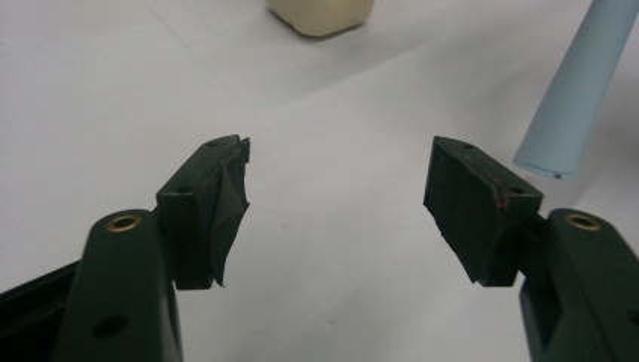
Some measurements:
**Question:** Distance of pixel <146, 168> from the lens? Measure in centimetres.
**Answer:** ~19.4 cm

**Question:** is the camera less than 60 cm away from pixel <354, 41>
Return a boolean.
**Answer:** True

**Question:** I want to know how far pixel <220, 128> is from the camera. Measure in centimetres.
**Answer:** ~21.7 cm

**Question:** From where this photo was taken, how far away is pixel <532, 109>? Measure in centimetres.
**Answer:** ~26.1 cm

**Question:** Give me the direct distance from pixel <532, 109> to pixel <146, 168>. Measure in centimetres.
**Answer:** ~28.7 cm

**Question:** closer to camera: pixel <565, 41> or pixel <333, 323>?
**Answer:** Pixel <333, 323>

